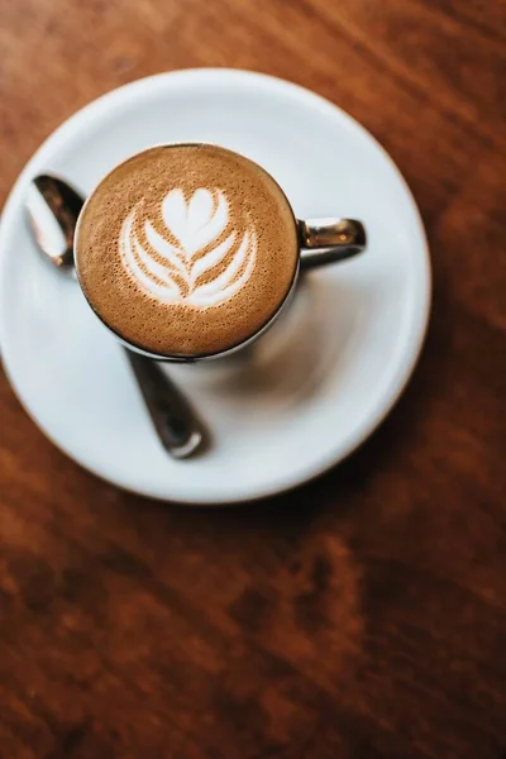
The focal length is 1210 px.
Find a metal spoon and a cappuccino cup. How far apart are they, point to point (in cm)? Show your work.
Metal spoon: pixel (147, 372), depth ≈ 49.1 cm
Cappuccino cup: pixel (196, 252), depth ≈ 46.6 cm
Offset across the image ≈ 5.1 cm
Depth offset = 49.1 - 46.6 = 2.5 cm
Distance = sqrt(offset across the image^2 + depth offset^2) = sqrt(5.1^2 + 2.5^2) = 5.7 cm
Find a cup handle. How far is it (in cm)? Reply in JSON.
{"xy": [329, 240], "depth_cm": 45.7}
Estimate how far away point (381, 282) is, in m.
0.48
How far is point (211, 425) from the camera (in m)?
0.49
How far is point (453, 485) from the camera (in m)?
0.51
